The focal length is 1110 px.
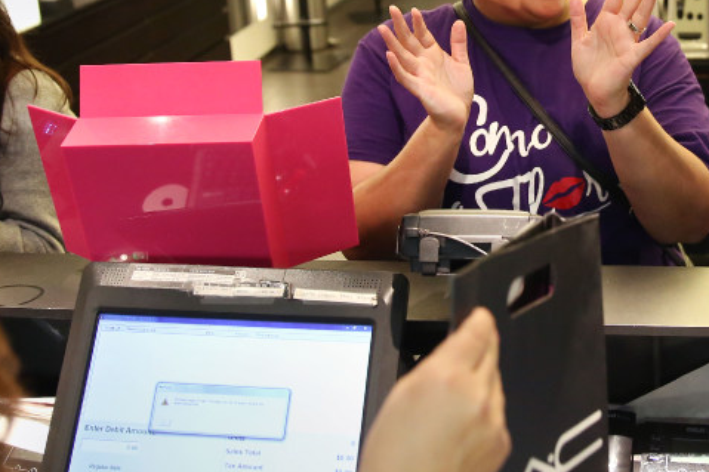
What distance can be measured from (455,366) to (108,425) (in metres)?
0.65

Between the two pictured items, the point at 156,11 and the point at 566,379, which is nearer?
the point at 566,379

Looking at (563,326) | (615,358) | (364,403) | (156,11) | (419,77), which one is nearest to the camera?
(563,326)

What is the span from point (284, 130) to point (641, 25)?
0.70m

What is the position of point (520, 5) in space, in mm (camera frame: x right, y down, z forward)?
(324, -452, 2138)

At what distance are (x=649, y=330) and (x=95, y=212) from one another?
77 centimetres

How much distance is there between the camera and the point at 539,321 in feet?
3.33

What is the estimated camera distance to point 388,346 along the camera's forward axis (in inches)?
53.1

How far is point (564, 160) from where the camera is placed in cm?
211

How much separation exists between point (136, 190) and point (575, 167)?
3.05ft

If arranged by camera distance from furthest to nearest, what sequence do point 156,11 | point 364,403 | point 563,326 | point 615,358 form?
point 156,11
point 615,358
point 364,403
point 563,326

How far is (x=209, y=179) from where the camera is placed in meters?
1.49

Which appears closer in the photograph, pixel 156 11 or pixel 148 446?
pixel 148 446

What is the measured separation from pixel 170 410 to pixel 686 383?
695 millimetres

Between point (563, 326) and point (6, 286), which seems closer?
point (563, 326)

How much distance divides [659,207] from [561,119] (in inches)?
10.8

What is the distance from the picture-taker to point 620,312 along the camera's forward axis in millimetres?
1537

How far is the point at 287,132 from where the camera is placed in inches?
59.5

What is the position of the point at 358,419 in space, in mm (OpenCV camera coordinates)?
(7, 219, 1337)

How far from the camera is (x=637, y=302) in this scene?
1570mm

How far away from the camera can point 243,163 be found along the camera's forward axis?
1.46 meters

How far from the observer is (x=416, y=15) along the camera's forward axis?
6.45 ft

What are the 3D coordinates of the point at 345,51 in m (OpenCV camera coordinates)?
(-0.07, -1.46, 8.77)
